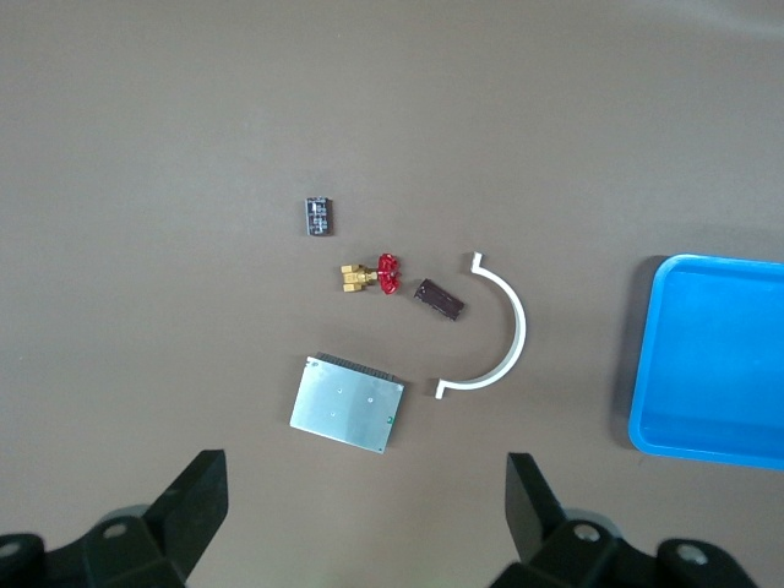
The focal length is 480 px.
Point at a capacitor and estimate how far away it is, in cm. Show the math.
Pixel: (440, 300)
Endpoints: (419, 286), (460, 312)
Size in the image = √((460 - 419)² + (312 - 286)²) = 49 px
Real size ≈ 6.1 cm
Distance from the camera = focal length · real size / size in the image = 480 · 6.1 / 49 = 59.8 cm
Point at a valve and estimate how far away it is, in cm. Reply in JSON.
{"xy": [370, 276], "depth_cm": 60.9}
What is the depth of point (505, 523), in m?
0.666
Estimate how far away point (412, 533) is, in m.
0.673
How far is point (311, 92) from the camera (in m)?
0.612
